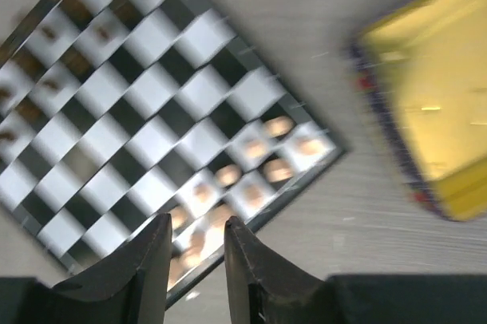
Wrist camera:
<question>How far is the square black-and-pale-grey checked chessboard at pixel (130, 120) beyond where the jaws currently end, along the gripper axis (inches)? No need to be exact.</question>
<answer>about 6in</answer>
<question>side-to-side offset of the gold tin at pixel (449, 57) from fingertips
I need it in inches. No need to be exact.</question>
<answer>right 8in</answer>
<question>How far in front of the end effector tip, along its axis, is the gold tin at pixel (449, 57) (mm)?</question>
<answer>about 187mm</answer>
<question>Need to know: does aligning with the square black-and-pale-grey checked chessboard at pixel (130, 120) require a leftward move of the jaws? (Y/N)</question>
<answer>Y</answer>
